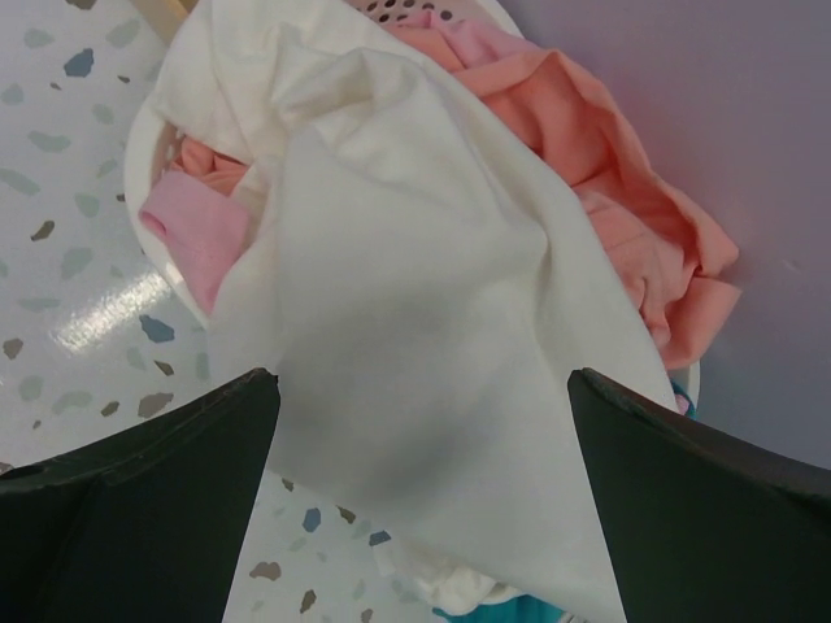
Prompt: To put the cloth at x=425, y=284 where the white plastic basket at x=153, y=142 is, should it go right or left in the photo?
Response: Left.

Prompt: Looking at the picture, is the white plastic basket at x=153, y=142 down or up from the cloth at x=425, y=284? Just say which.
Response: Up.

